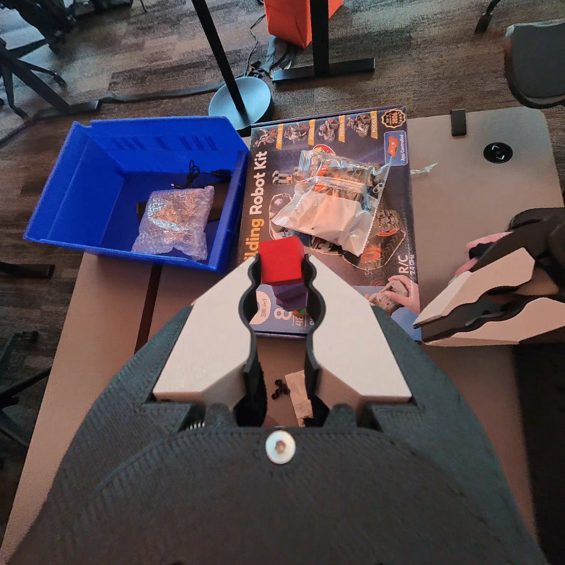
**Question:** Which is the more distant of the bubble-wrap packet at 175,223 and the purple cube at 290,295?
**Answer:** The bubble-wrap packet.

**Question:** What is the distance between the camera and the blue bin at 91,183 (cm)? Roughly is fine.
**Answer:** 42 cm.

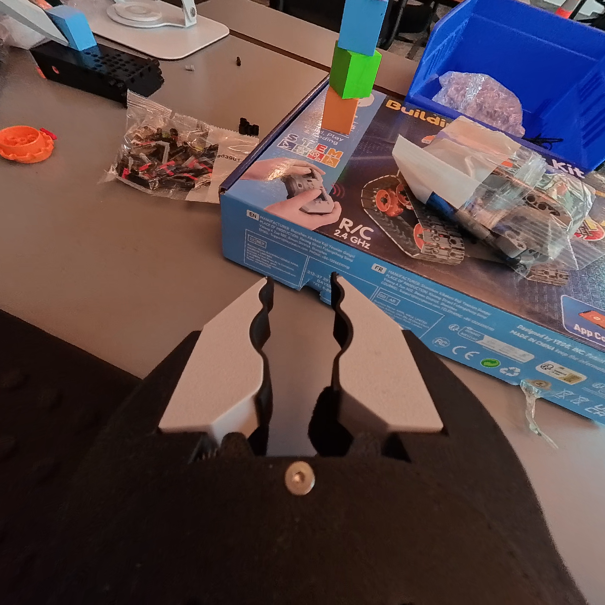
**Question:** Which is the more distant of the spot at pixel 492,153 and the spot at pixel 170,248?
**Answer:** The spot at pixel 170,248.

**Question:** What is the distance between the camera and the kit box at 376,262 (cm)? Roughly is fine.
**Answer:** 16 cm.

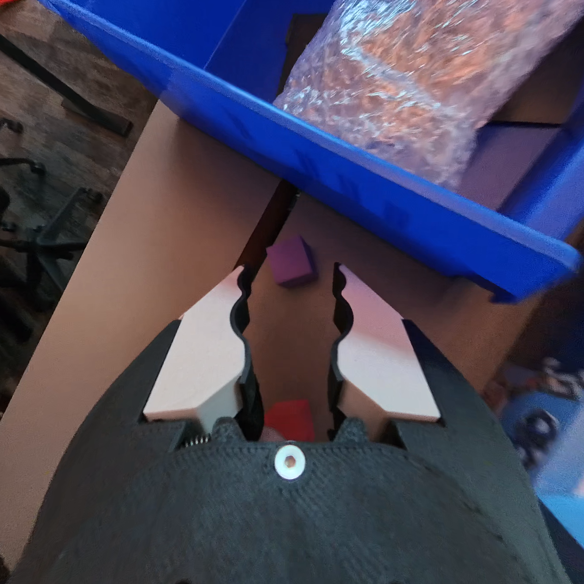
**Question:** Which is the more distant of the tan table at 177,196 and the small purple cube at 290,265?
**Answer:** The tan table.

**Question:** What is the distance between the camera and the red cube at 290,417 (cm)? Roughly is fine.
**Answer:** 15 cm.

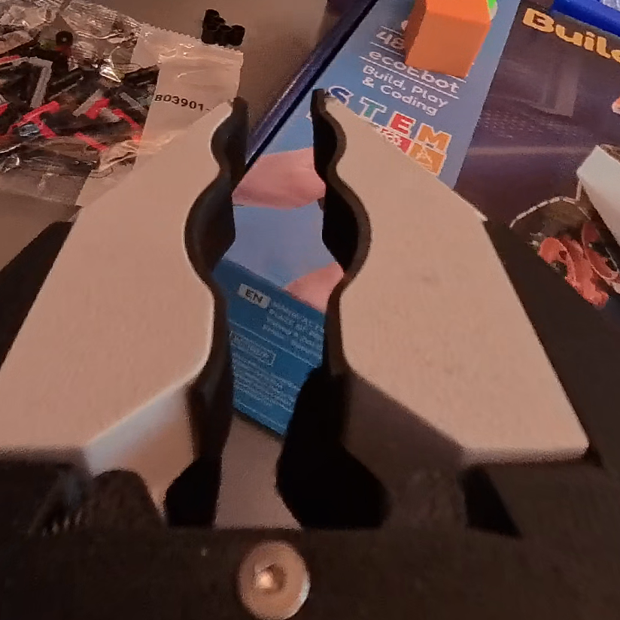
**Question:** Which is the more distant of the spot at pixel 607,481 and the spot at pixel 558,189?
**Answer:** The spot at pixel 558,189.

**Question:** What is the distance between the camera and the orange cube at 448,25 (cm)? Roughly is fine.
**Answer:** 21 cm.

